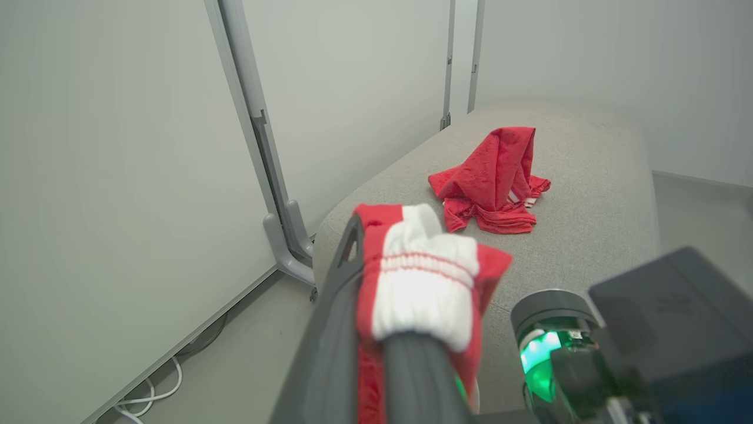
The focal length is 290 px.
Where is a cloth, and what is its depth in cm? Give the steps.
Pixel: (487, 189)
Opposite edges: (479, 145), (504, 233)
Span in the image = sqrt((504 - 479)^2 + (233 - 145)^2) = 91 px
True span ≈ 14.0 cm
Distance = focal length * true span / span in the image = 290 * 14.0 / 91 = 44.6 cm
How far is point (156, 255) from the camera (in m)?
0.553
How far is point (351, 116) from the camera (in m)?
0.936
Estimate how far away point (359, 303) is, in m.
0.069
